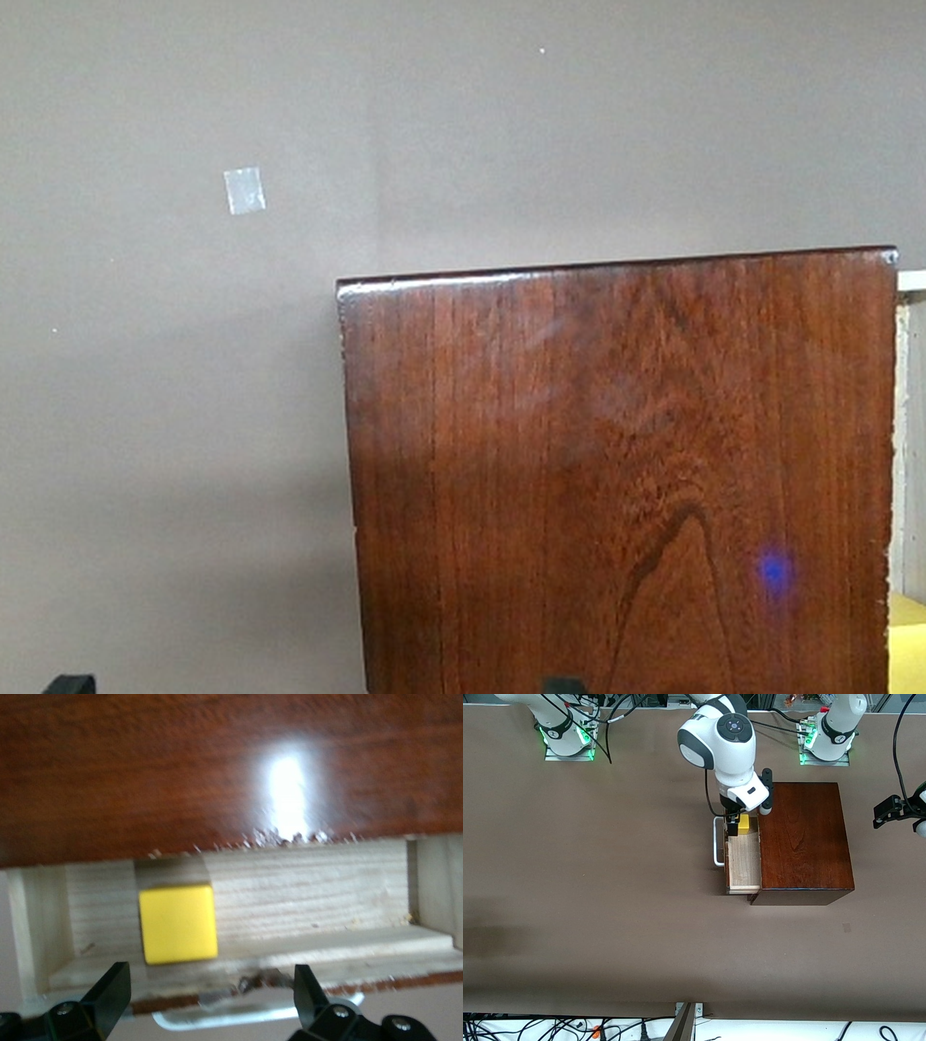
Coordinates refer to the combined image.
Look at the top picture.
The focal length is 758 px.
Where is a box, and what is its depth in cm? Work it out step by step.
Position in the image: (614, 558)
Opposite edges: (359, 577), (887, 544)
Apparent size = √((887 - 359)² + (577 - 544)²) = 529 px
True size ≈ 25.1 cm
Depth = focal length · true size / apparent size = 758 · 25.1 / 529 = 36.0 cm
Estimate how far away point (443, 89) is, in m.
0.527
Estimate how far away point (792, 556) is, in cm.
35.6
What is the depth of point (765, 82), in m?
0.535
